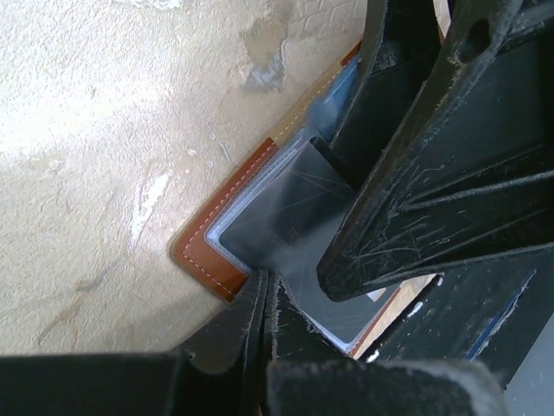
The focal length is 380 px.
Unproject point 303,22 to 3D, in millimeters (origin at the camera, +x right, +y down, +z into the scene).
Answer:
(11, -78, 162)

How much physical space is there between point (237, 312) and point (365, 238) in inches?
1.63

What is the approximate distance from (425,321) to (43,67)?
0.211 m

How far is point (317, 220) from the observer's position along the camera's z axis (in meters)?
0.152

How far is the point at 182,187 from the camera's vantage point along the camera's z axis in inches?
5.33

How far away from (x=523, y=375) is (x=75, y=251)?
312 mm

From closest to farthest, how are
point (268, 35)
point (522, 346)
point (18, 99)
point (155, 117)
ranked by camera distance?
point (18, 99) < point (155, 117) < point (268, 35) < point (522, 346)

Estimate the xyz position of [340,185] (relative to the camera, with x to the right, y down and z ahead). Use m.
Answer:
(0.025, -0.009, 0.152)

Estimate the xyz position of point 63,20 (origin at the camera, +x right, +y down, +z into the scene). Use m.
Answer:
(-0.063, -0.055, 0.115)

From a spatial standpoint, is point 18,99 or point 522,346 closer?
point 18,99

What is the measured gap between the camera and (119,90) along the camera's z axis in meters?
0.124

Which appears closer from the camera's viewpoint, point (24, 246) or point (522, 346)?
point (24, 246)

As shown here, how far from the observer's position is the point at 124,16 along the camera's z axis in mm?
124

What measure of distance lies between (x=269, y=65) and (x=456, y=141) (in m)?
0.084

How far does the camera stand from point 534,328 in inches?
11.06

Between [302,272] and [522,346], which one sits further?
[522,346]

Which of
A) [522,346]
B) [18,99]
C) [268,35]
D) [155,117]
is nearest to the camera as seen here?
[18,99]

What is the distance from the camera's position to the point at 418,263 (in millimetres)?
114

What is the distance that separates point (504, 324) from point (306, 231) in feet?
0.633

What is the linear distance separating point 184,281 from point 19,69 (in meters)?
0.081

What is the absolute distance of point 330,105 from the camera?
153mm

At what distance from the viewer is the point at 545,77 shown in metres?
0.093

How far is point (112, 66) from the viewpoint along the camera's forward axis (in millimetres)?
122
